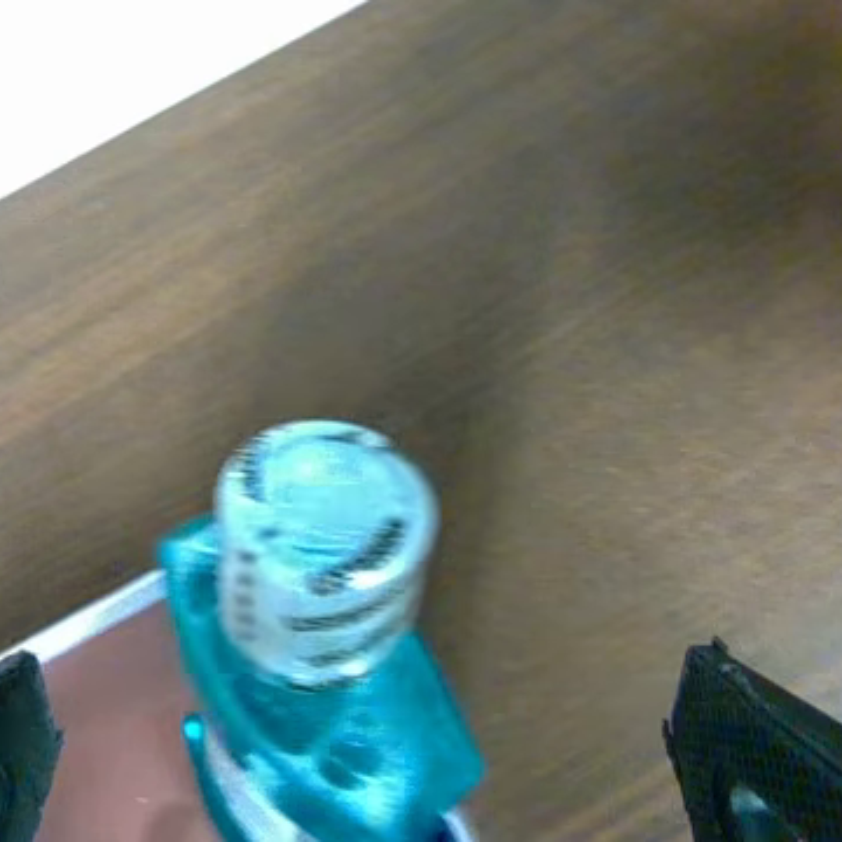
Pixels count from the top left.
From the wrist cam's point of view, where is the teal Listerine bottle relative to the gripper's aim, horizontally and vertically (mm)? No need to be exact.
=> 6 millimetres left, 32 millimetres down.
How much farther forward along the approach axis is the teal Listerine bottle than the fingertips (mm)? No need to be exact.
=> 21 millimetres.
